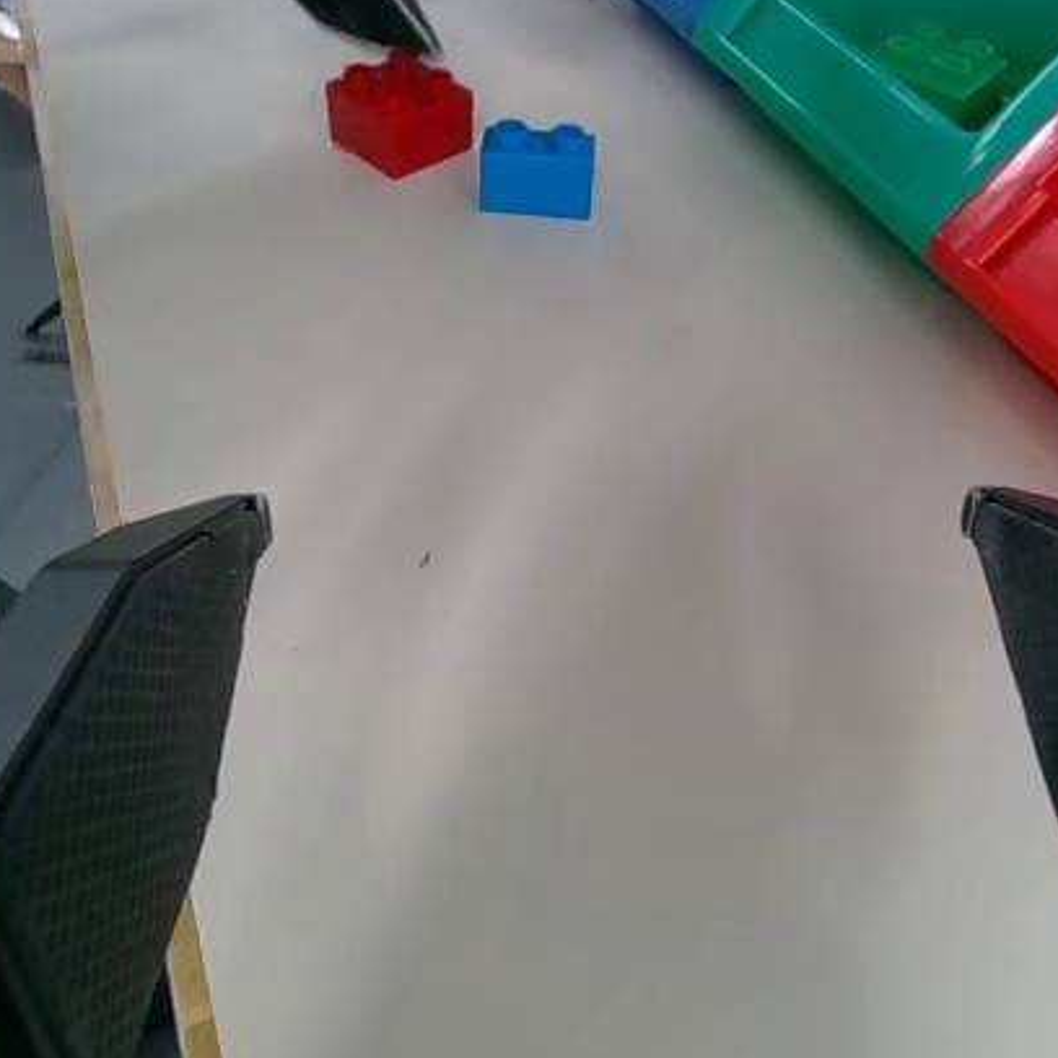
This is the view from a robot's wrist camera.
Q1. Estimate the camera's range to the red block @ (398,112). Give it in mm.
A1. 293

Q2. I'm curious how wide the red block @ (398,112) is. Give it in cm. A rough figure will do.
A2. 4

